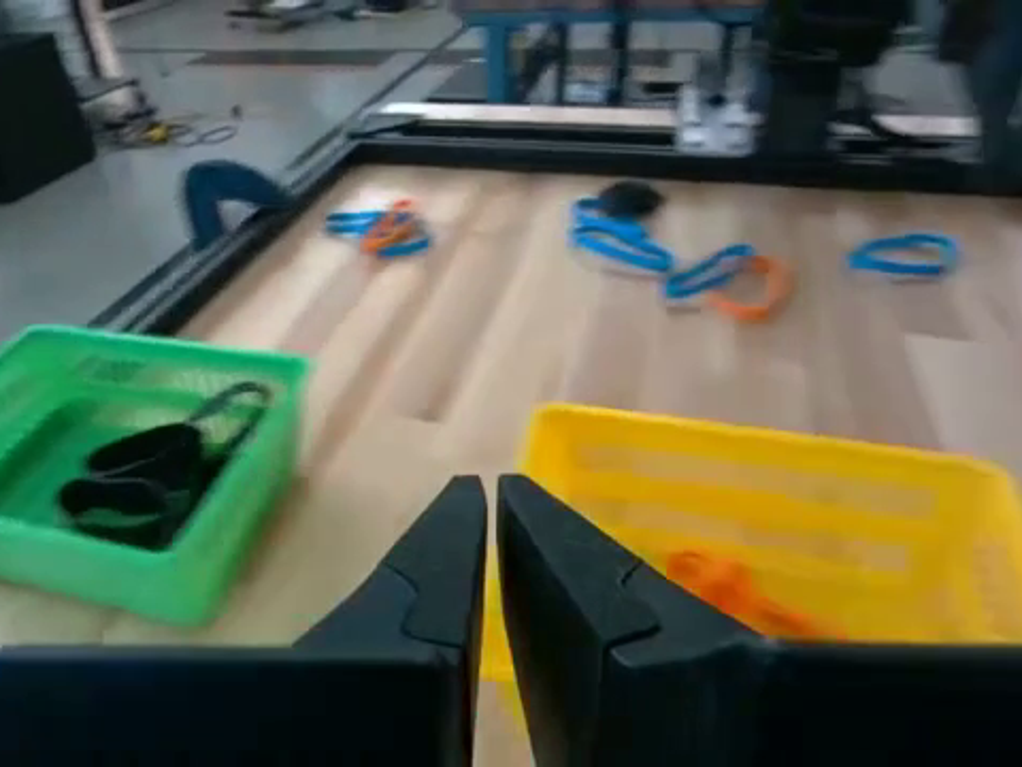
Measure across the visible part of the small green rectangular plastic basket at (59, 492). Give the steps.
Real span ≈ 11.4 cm
Endpoints: (35, 584), (103, 333)
Apparent span = √((103 − 35)² + (584 − 333)²) = 260 px
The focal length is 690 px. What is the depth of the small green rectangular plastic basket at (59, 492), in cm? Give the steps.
Depth = focal length × real span / apparent span = 690 × 11.4 / 260 = 30.3 cm
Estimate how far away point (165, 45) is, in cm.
515.2
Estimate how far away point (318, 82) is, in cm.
428.9
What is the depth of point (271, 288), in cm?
46.2
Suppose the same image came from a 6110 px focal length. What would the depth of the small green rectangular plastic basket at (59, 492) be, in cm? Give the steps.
Depth = focal length × real span / apparent span = 6110 × 11.4 / 260 = 267.9 cm
